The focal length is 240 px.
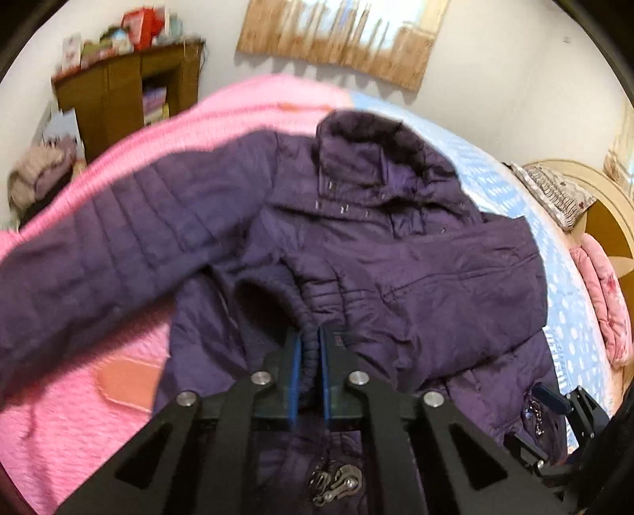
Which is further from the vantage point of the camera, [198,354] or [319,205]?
[319,205]

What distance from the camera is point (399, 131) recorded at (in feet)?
1.03

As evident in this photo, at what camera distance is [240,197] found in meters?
0.18

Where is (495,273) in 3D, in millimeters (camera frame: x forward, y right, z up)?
(170, 165, -4)

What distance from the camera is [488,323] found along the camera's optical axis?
145 millimetres

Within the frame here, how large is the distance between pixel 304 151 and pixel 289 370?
23.8 centimetres

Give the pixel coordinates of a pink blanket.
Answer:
(71,415)

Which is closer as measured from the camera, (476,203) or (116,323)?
(116,323)

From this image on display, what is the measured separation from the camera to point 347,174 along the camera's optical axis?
0.24 m

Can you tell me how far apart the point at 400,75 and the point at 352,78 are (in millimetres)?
378

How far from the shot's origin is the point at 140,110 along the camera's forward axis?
91.7 cm

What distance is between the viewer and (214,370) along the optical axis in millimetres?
108

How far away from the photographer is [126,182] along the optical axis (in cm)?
15.4

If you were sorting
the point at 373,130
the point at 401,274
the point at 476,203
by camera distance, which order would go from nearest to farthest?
the point at 401,274 → the point at 373,130 → the point at 476,203

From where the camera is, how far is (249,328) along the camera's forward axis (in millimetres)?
122

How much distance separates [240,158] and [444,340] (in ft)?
0.77

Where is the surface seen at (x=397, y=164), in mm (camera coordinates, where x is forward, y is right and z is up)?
(335, 137, 161)

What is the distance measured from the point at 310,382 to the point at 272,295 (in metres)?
0.04
